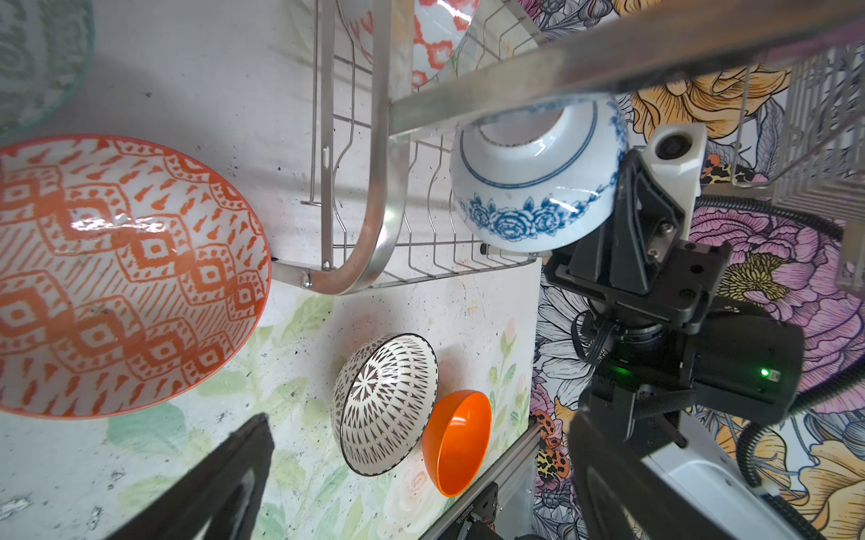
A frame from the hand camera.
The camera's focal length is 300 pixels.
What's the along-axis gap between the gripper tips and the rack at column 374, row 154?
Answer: 0.060 metres
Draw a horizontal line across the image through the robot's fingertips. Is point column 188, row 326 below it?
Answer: no
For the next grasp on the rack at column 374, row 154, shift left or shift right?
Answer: left
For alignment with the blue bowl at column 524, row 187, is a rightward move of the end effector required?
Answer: yes
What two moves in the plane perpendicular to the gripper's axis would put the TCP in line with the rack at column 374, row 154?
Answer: left by 0.016 metres / up by 0.069 metres
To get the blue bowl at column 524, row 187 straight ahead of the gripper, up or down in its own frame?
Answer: up
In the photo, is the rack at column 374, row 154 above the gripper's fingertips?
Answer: yes
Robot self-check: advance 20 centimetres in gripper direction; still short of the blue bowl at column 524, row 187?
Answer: no
